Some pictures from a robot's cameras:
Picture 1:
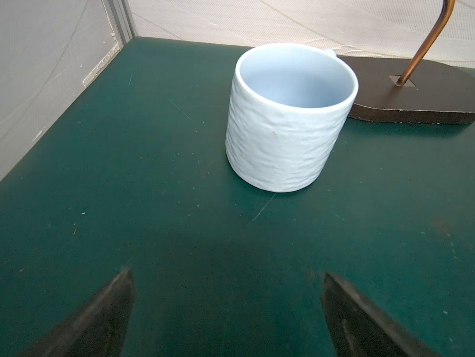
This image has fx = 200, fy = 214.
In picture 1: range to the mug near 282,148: 5.6 inches.
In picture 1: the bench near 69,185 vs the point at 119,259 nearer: The point at 119,259.
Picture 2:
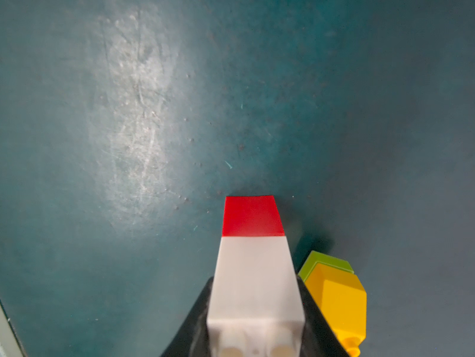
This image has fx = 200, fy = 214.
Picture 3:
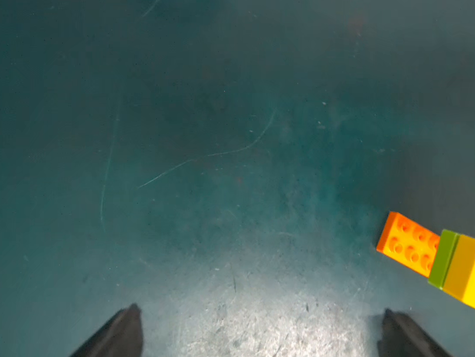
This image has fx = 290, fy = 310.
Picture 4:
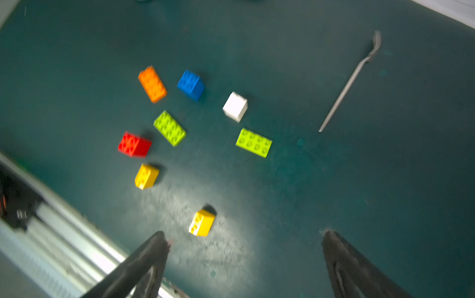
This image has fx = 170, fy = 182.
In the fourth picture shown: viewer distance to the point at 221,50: 14.6 inches.
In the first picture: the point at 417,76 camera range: 11.0 inches.
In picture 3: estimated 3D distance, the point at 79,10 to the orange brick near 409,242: 11.0 inches.
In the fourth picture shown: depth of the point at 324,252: 3.9 inches.
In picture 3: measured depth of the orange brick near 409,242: 8.5 inches.
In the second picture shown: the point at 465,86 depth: 4.4 inches.
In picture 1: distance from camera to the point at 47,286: 5.4 inches.
